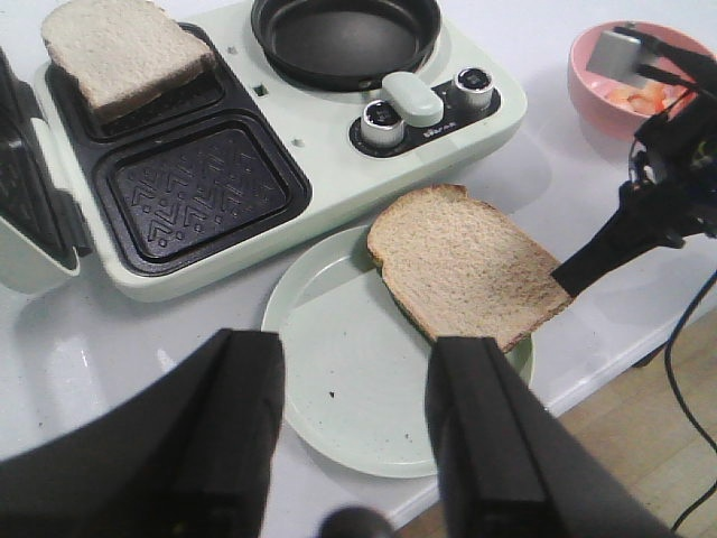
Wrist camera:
Work out which of the spot at 625,52 and the spot at 318,259 is closer to the camera. Answer in a sentence.
That would be the spot at 625,52.
How far back from the lens is the spot at 618,155? Answer in a sentence.
That's 50.1 centimeters.
i need the depth for the spot at 94,464
Answer in a sentence.
It's 6.8 centimeters away.
Distance from camera to the spot at 629,395: does it exceed 50 centimeters? Write 1 for yes and 0 for no.
1
The spot at 556,37 is how far from the camera? Tell me briefly.
Maybe 59.9 centimeters.
What distance separates the spot at 281,391 from the camera? Tell me briefly.
Maybe 11.4 centimeters.
If I drew a straight line from the spot at 281,391 to the spot at 629,395, how long would it be? Answer in a sentence.
That's roughly 126.3 centimeters.
